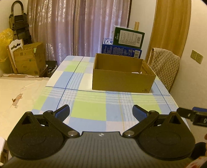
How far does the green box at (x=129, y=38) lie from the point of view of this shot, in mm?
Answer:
It's 572 mm away.
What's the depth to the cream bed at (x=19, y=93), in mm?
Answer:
747 mm.
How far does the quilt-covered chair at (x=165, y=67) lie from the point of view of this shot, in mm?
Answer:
Around 852 mm.
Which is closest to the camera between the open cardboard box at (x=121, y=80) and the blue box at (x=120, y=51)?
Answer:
The nearer one is the open cardboard box.
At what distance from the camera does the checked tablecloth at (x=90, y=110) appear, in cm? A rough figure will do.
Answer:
Close to 41 cm.
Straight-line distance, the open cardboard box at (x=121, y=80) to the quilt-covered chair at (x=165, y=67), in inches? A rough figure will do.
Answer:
About 28 in, straight-line.
